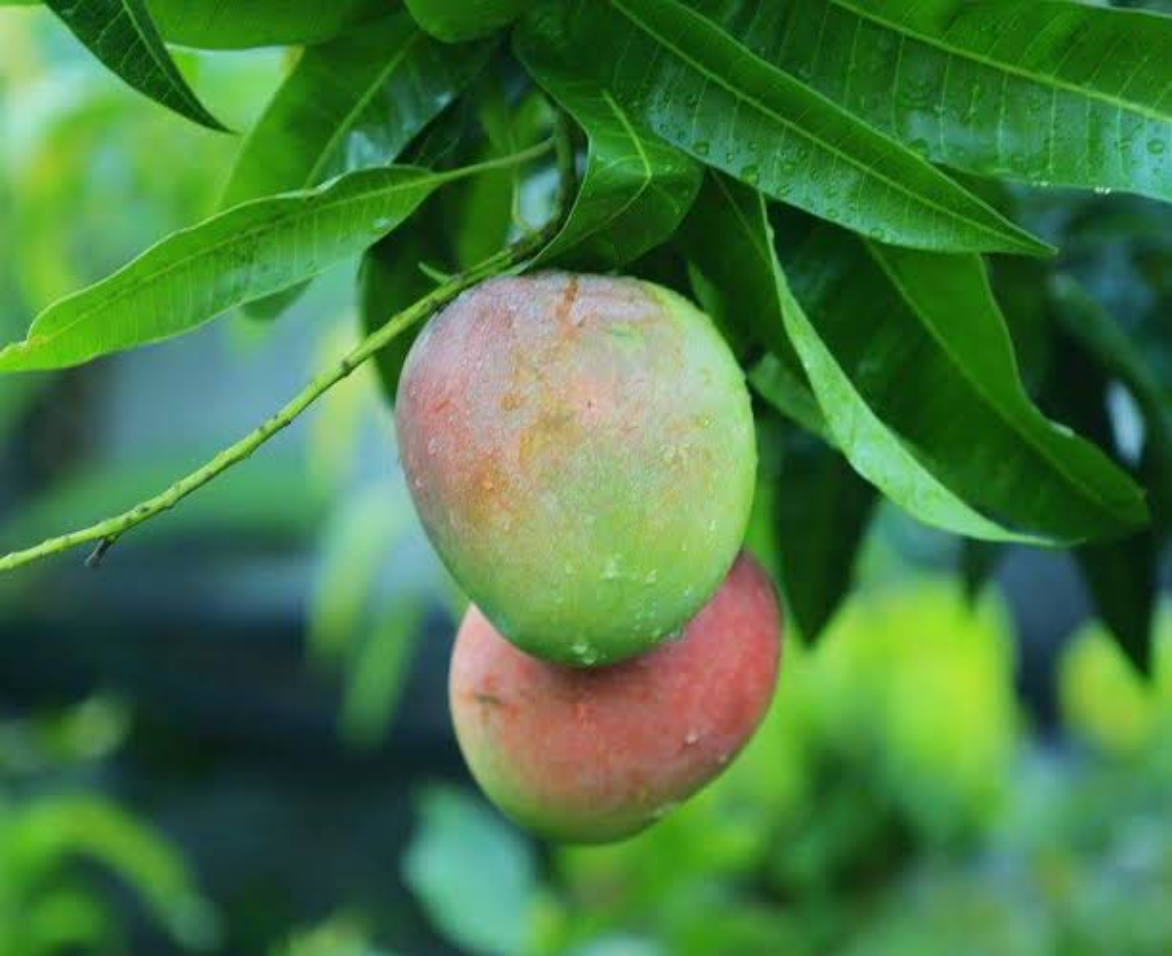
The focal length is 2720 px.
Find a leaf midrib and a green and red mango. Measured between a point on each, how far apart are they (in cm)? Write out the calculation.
Leaf midrib: pixel (184, 260), depth ≈ 69.7 cm
Green and red mango: pixel (580, 457), depth ≈ 68.5 cm
Offset in the image plane ≈ 11.3 cm
Depth offset = 69.7 − 68.5 = 1.2 cm
Distance = √(offset in the image plane² + depth offset²) = √(11.3² + 1.2²) = 11.4 cm
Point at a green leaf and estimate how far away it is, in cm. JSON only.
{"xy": [853, 406], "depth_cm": 71.9}
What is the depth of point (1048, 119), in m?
0.720
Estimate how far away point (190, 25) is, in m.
0.752
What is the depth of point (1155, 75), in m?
0.707
